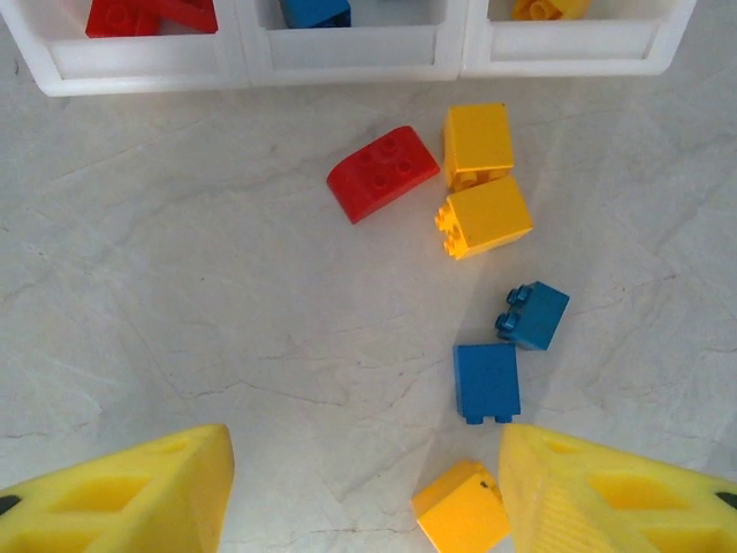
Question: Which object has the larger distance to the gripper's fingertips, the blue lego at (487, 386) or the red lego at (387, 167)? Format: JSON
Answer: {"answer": "red lego"}

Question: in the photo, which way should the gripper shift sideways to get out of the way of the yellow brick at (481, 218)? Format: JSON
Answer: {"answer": "left"}

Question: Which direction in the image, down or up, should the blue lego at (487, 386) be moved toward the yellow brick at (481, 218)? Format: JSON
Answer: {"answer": "up"}

